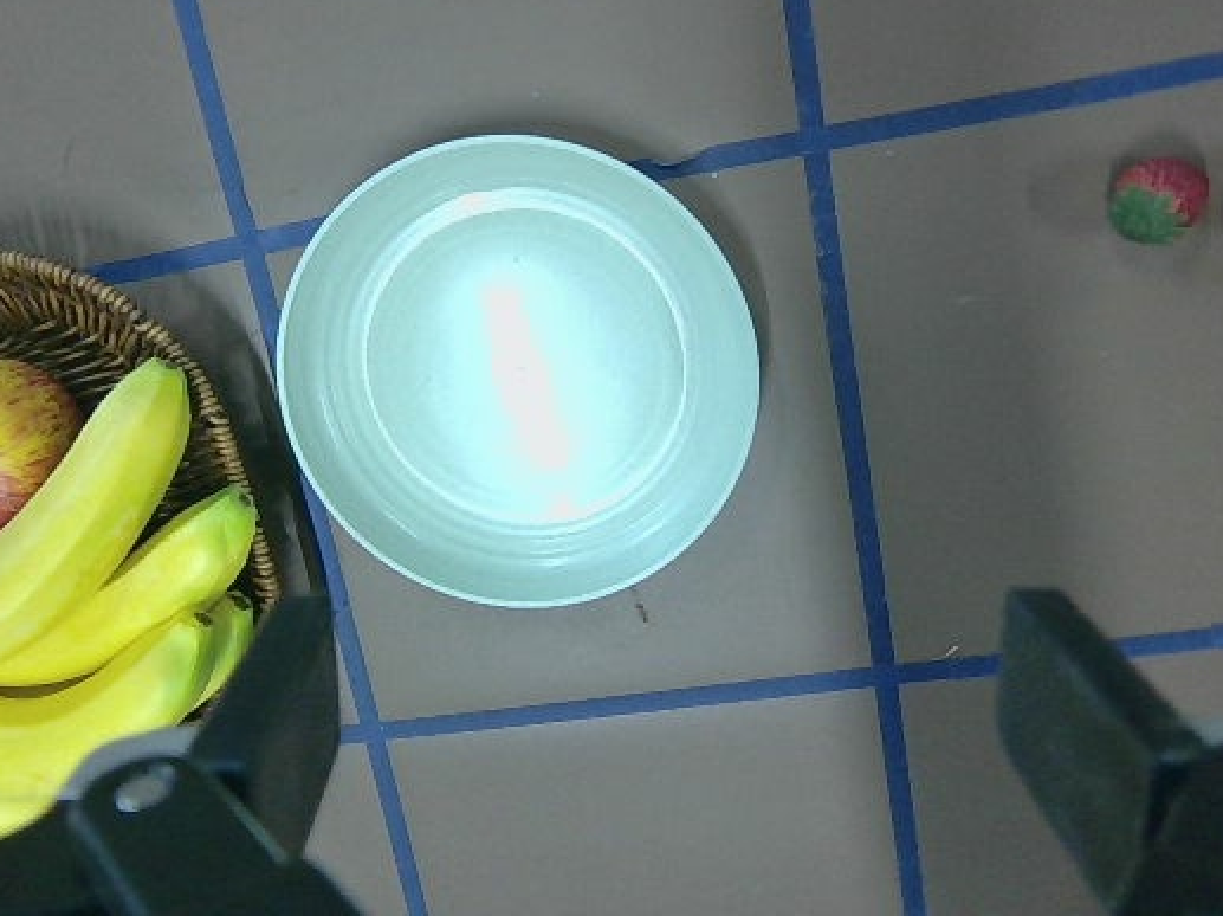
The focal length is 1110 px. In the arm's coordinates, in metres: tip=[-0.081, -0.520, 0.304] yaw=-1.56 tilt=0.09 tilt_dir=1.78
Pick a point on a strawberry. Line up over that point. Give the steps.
Strawberry: pixel (1160, 195)
Going straight down, the gripper lands at: (695, 280)
Error right in the picture ≈ 0.166 m
Error up in the picture ≈ 0.033 m
Picture right, in the arm's axes = (cos(yaw), sin(yaw)) = (cos(-1.56), sin(-1.56)) = (0.011, -1.000)
Picture up, in the arm's axes = (-sin(yaw), cos(yaw)) = (1.000, 0.011)
Move = error right × picture right + error up × picture up = 0.166 × (0.011, -1.000) + 0.033 × (1.000, 0.011) = (0.035, -0.166) m
New position = tip + move = (-0.081, -0.520) + (0.035, -0.166) = (-0.046, -0.686) m
Length of the move = √(0.035² + (-0.166)²) = 0.170 m
Lined up already (within 0.02 m)? 0.170 ≥ 0.02, so no
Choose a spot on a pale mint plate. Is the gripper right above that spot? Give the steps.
Pale mint plate: pixel (516, 353)
Going straight down, the gripper lands at: (695, 280)
Error right in the picture ≈ -0.074 m
Error up in the picture ≈ -0.032 m
Picture right, in the arm's axes = (cos(yaw), sin(yaw)) = (cos(-1.56), sin(-1.56)) = (0.011, -1.000)
Picture up, in the arm's axes = (-sin(yaw), cos(yaw)) = (1.000, 0.011)
Move = error right × picture right + error up × picture up = -0.074 × (0.011, -1.000) + (-0.032) × (1.000, 0.011) = (-0.033, 0.074) m
New position = tip + move = (-0.081, -0.520) + (-0.033, 0.074) = (-0.114, -0.446) m
Length of the move = √((-0.033)² + 0.074²) = 0.081 m
Lined up (within 0.02 m)? 0.081 ≥ 0.02, so no
